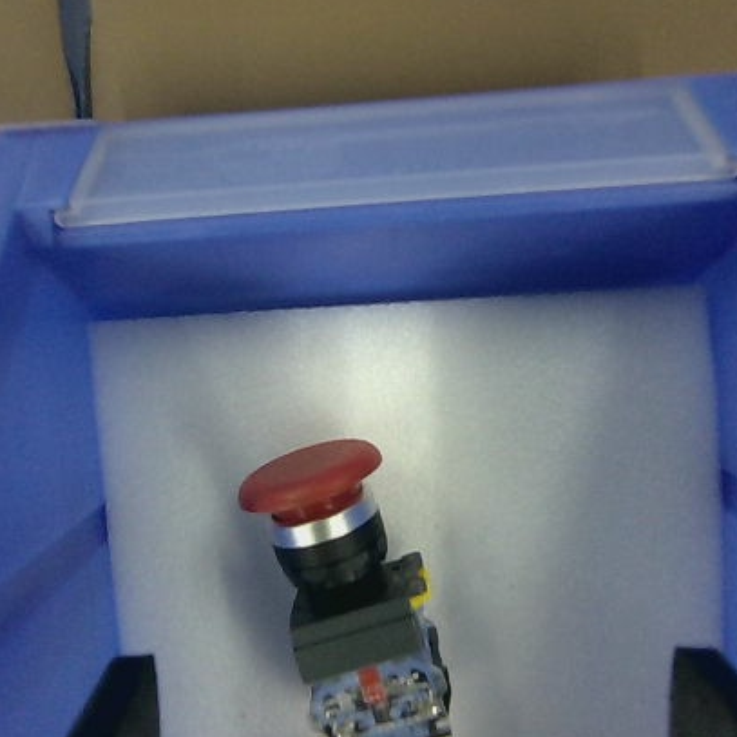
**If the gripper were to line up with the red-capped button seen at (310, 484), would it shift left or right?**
left

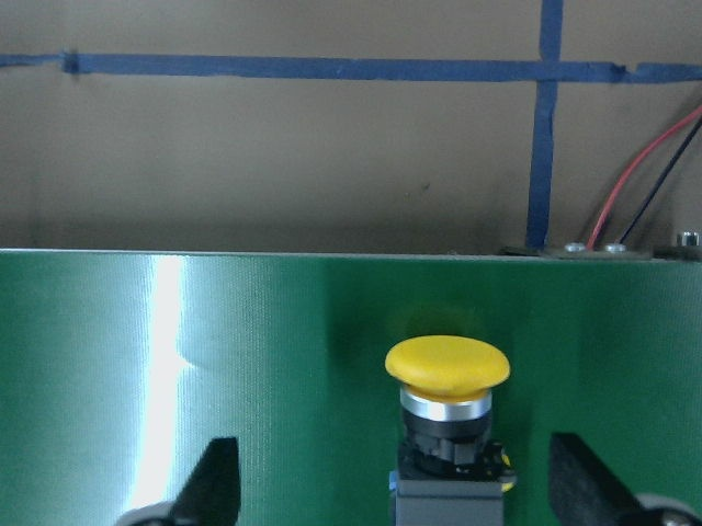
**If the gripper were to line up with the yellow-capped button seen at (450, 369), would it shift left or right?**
right

